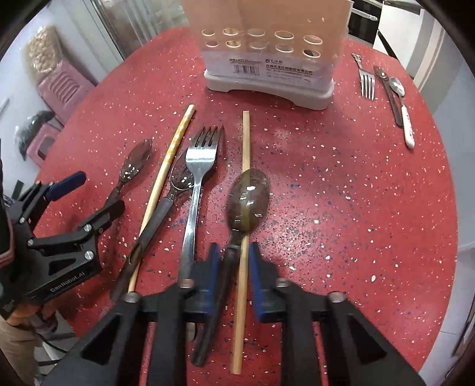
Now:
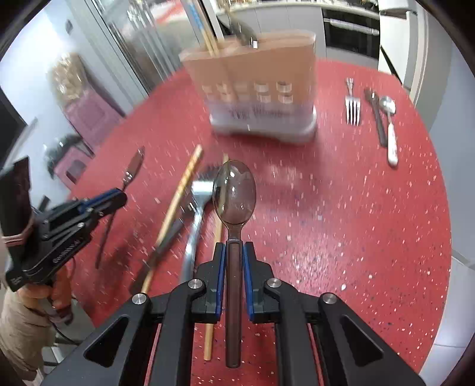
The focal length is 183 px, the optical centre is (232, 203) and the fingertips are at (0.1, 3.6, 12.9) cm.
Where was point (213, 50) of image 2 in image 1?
out of view
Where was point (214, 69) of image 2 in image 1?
[224, 11]
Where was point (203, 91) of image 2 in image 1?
[203, 38]
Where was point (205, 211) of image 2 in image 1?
[203, 184]
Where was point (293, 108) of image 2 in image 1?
[318, 66]
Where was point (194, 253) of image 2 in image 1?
[192, 242]
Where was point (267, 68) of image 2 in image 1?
[295, 16]
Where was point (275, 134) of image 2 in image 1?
[289, 95]
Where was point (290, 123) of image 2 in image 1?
[311, 83]
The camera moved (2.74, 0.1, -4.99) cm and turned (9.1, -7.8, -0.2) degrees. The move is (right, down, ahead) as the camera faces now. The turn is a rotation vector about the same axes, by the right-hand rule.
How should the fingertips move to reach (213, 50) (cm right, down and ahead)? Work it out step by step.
Match in image 1: out of view, so can't triangulate
Depth ≈ 18.1 cm
Right of the camera ≈ -2.5 cm
Down from the camera ≈ -20.7 cm
Offset = (right, down, depth) - fingertips = (-2.5, -20.7, 18.1) - (0.1, 3.6, 12.9) = (-2.6, -24.3, 5.2) cm
Would closing now pinch that exact spot? no
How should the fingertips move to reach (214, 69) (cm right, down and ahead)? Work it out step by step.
Match in image 1: (224, 11)
Lens distortion: significant, but it mostly cancels in the depth
Corrected for the turn = (224, 11) rotated by (-9.1, 7.8, 0.2) degrees = (249, 63)
Disparity in x = 249 - 214 = 35 px
Pixels from centre = 249 - 232 = 17 px
Depth = (focal length · move right - pixels from centre · move ahead) / disparity = (183 · 2.74 - 17 · (-4.99)) / 35 = (501.42 - (-84.83)) / 35 = 586.25 / 35 = 16.8 cm
Right of the camera ≈ -2.1 cm
Down from the camera ≈ -15.3 cm
Offset = (right, down, depth) - fingertips = (-2.1, -15.3, 16.8) - (0.1, 3.6, 12.9) = (-2.2, -18.9, 3.9) cm
Would closing now pinch that exact spot? no
